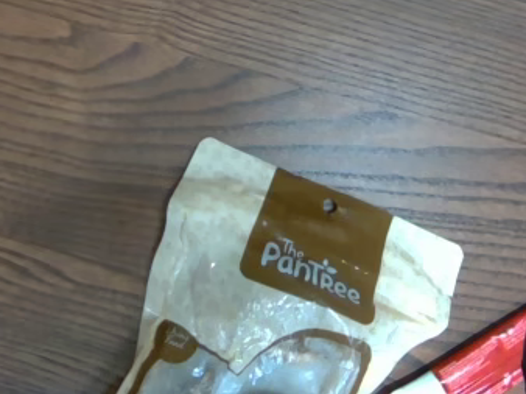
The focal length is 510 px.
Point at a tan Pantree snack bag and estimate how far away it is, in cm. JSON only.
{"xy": [302, 282], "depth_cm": 24.7}
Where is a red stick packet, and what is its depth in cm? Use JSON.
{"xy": [469, 377], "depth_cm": 26.6}
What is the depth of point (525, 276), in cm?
28.1
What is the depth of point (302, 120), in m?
0.284
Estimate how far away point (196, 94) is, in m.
0.283
